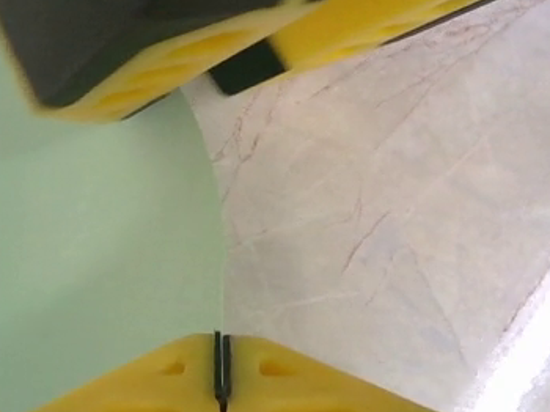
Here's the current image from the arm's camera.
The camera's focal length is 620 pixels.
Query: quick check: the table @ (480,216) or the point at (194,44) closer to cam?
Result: the point at (194,44)
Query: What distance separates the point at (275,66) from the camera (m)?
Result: 0.122 m
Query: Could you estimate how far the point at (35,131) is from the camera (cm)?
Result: 15.1 cm
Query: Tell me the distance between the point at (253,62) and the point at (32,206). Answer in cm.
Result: 6.8 cm
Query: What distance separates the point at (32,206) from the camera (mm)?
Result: 149 mm
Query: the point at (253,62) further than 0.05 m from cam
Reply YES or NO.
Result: YES
